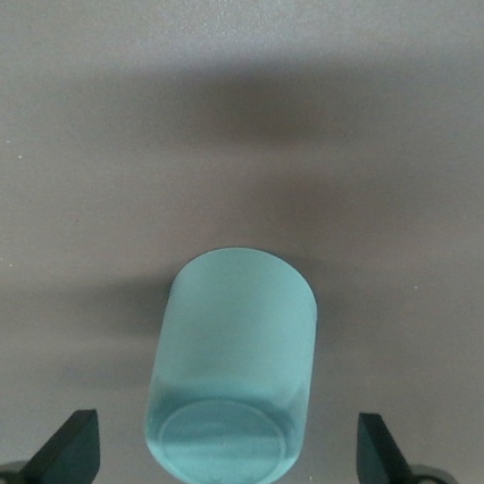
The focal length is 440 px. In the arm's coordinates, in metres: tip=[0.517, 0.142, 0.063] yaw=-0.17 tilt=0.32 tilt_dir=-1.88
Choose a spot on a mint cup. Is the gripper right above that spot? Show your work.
Mint cup: pixel (231, 369)
Going straight down, the gripper lands at: (232, 423)
Gap right in the picture ≈ 0.000 m
Gap up in the picture ≈ 0.028 m
Picture right, in the arm's axes = (cos(yaw), sin(yaw)) = (cos(-0.17), sin(-0.17)) = (0.986, -0.169)
Picture up, in the arm's axes = (-sin(yaw), cos(yaw)) = (0.169, 0.986)
Move = gap right · picture right + gap up · picture up = 0.000 · (0.986, -0.169) + 0.028 · (0.169, 0.986) = (0.005, 0.028) m
Goal = tip + move = (0.517, 0.142) + (0.005, 0.028) = (0.522, 0.170) m
Length of the move = √(0.005² + 0.028²) = 0.028 m
Lined up (within 0.02 m)? 0.028 ≥ 0.02, so no
